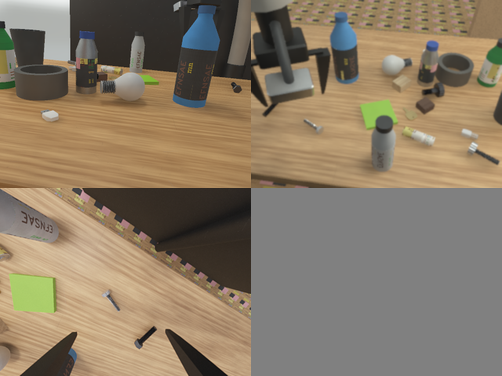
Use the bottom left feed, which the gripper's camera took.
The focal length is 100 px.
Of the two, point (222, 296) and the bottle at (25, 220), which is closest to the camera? The bottle at (25, 220), it seems.
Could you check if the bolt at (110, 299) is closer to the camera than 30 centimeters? yes
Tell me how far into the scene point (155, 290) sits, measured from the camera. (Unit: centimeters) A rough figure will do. 22 centimeters.
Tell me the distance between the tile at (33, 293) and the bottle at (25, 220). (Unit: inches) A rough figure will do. roughly 5 inches
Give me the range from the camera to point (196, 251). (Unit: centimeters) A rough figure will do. Point (196, 251) sits about 75 centimeters away.
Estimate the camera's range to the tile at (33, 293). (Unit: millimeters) Looks like 192 millimeters.
